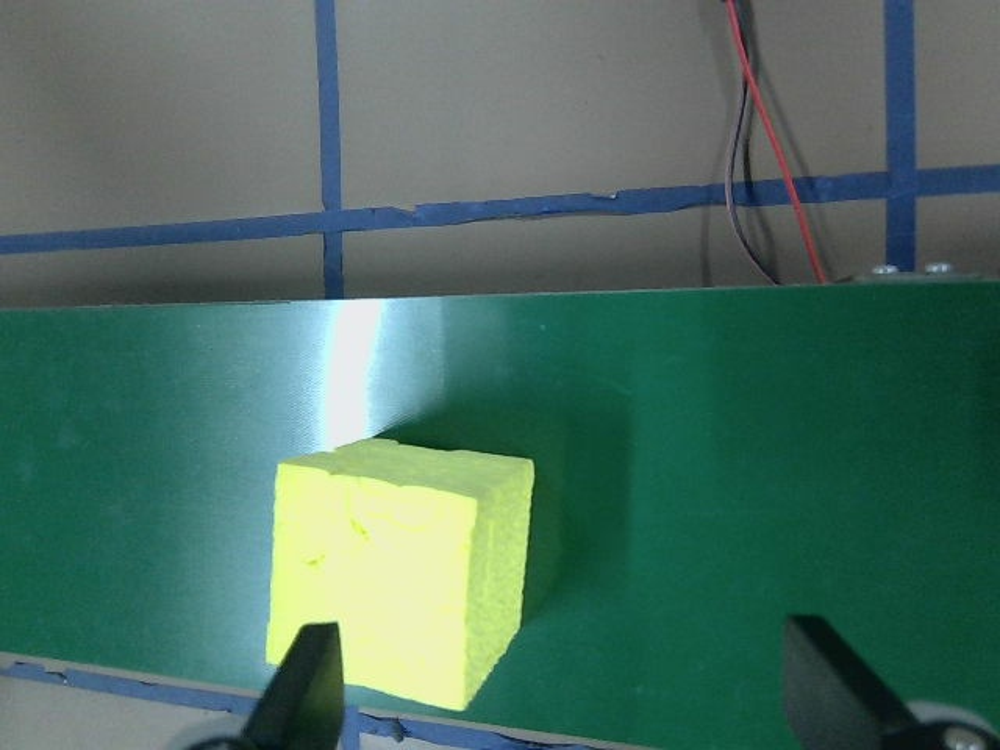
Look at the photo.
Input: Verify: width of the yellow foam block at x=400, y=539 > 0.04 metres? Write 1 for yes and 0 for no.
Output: 1
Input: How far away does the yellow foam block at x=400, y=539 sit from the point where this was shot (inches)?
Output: I'd estimate 8.0 inches.
